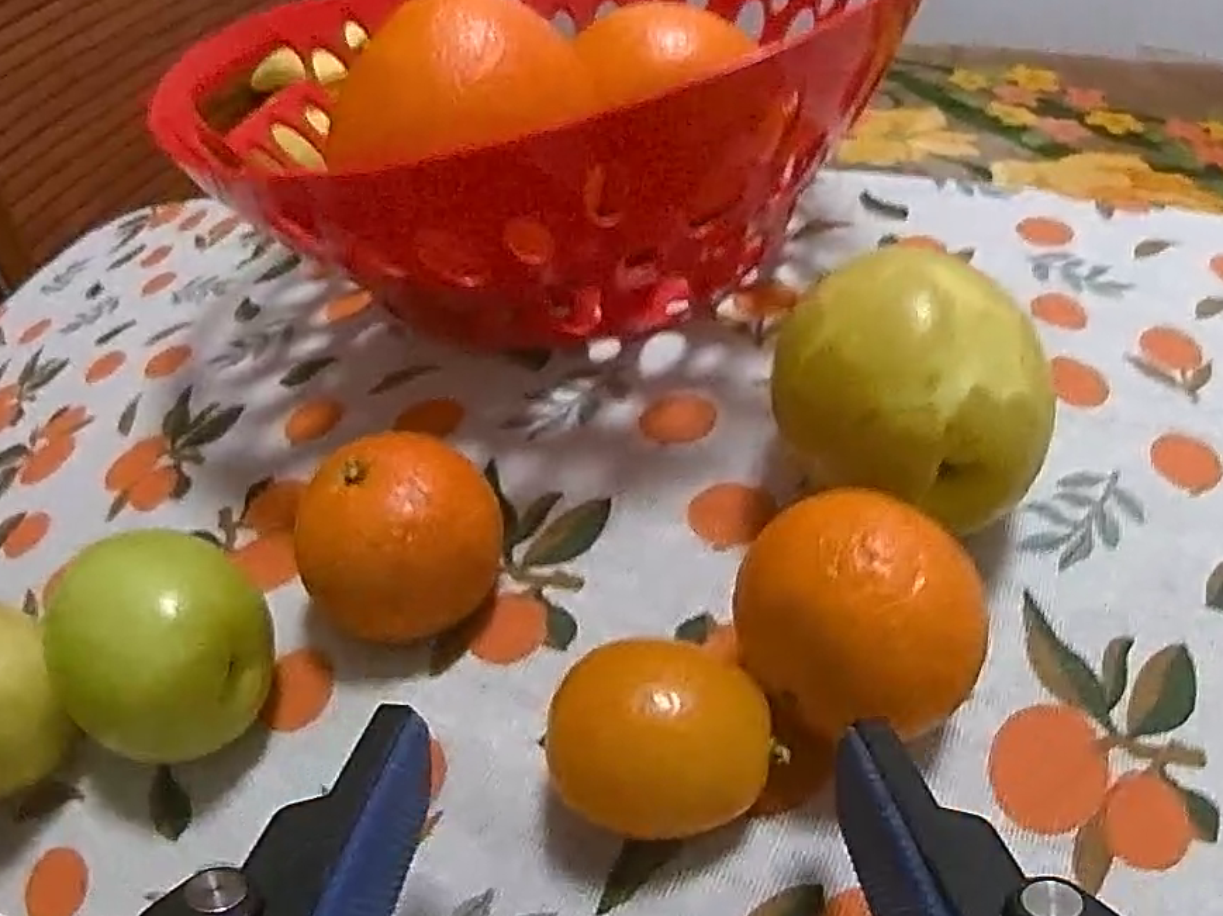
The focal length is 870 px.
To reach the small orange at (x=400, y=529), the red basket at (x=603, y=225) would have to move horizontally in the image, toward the left.
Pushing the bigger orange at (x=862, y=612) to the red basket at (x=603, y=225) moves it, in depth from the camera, farther
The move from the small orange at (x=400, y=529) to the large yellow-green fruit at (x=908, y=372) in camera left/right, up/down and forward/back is 9.6 centimeters right, 2.9 centimeters up and 1.9 centimeters back.
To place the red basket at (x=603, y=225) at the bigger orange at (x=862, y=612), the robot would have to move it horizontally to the right in the image.
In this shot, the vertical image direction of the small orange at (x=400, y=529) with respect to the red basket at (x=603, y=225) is down.
